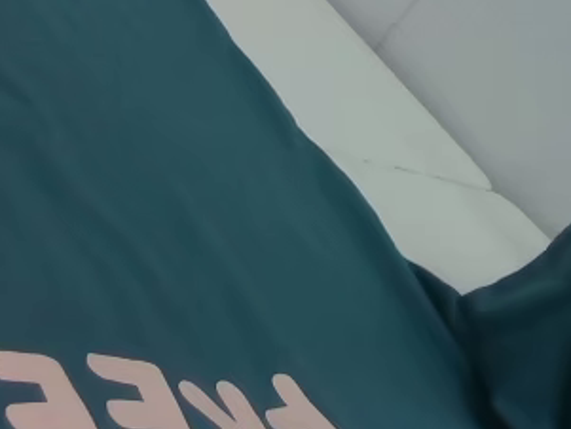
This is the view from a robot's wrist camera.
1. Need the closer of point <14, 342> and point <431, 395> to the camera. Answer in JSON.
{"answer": "point <14, 342>"}
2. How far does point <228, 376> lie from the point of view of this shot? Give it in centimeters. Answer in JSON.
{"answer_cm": 44.3}
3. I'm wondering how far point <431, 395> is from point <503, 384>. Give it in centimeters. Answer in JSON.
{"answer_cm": 5.1}
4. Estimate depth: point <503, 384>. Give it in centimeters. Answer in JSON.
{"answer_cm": 57.7}
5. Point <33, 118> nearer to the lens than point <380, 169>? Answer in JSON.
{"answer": true}
